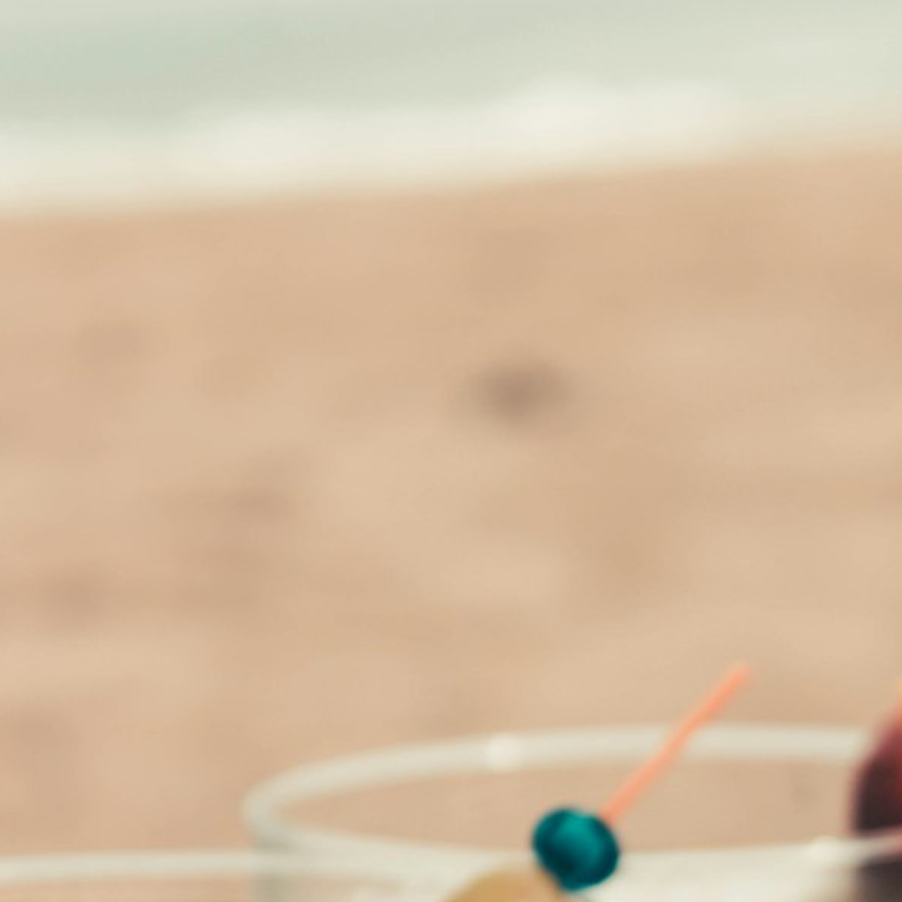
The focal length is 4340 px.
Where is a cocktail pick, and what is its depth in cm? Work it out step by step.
Location: (595, 829)
Edges: (551, 878), (744, 667)
Span in the image = √((744 − 551)² + (878 − 667)²) = 286 px
Physical span ≈ 3.4 cm
Distance = focal length × physical span / span in the image = 4340 × 3.4 / 286 = 51.6 cm
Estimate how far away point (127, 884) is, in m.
0.573
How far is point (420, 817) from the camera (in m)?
0.653
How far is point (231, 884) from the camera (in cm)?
57.1
